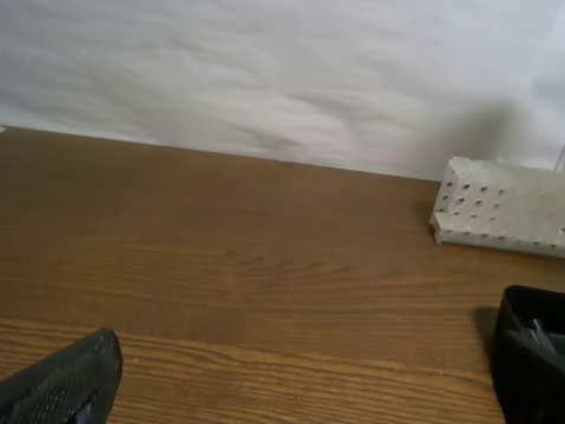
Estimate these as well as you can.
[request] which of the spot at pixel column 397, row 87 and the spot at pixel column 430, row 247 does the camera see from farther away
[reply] The spot at pixel column 397, row 87.
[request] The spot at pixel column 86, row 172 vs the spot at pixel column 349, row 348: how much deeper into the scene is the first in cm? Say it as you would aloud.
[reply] Twenty-four centimetres.
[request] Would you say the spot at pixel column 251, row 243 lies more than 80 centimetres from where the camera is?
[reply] No.
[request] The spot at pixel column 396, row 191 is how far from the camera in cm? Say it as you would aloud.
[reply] Fifty-nine centimetres.
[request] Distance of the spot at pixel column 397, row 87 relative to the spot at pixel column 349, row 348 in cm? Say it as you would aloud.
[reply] Forty-one centimetres.
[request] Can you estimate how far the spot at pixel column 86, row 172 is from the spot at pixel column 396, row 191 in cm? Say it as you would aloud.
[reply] Forty-six centimetres.
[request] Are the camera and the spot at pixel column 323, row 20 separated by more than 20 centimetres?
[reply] Yes.
